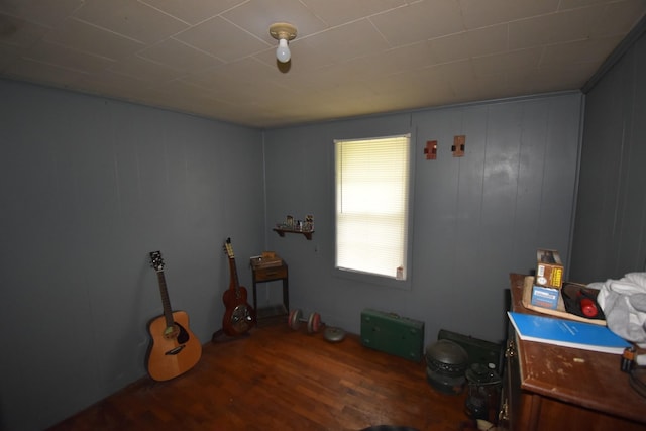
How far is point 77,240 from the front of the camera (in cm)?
220

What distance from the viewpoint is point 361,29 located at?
129 centimetres

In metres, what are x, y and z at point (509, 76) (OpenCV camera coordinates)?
(1.31, -0.98, 1.87)

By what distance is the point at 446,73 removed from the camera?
1820 mm

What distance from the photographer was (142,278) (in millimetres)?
2629

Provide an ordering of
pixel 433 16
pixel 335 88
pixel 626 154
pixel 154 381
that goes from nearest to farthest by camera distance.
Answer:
pixel 433 16 < pixel 626 154 < pixel 335 88 < pixel 154 381

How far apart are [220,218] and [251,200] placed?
0.56m

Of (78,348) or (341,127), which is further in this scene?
(341,127)

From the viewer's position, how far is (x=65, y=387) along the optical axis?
218 cm

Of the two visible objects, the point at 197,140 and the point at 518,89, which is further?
the point at 197,140

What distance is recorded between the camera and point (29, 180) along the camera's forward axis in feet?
6.38

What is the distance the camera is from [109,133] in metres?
2.35

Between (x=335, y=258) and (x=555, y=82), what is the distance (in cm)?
266

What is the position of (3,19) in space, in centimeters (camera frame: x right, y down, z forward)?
(-141, -86, 117)

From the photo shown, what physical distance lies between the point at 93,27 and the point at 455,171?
2.84m

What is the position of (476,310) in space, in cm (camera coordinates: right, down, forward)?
(156, 96, 271)

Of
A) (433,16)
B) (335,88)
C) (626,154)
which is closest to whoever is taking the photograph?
(433,16)

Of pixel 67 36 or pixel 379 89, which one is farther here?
pixel 379 89

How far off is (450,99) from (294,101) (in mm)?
1427

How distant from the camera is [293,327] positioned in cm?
354

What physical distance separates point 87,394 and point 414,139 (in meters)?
3.85

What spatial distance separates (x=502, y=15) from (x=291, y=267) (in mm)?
3394

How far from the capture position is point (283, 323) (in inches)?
146
